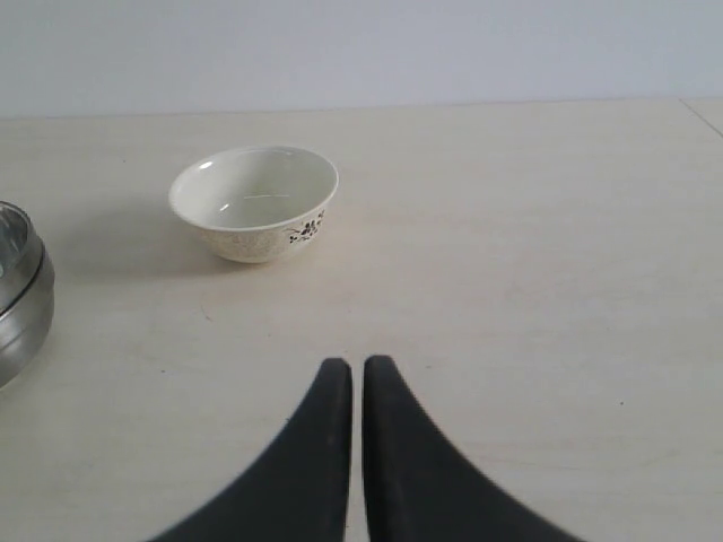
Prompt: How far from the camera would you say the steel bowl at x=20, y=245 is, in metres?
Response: Approx. 0.322 m

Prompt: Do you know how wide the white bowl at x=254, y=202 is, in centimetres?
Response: Approx. 11.0 cm

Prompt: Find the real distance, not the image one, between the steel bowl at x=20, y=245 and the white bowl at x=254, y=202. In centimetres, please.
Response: Approx. 18.7 cm

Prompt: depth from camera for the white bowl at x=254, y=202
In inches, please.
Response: Approx. 18.6 in

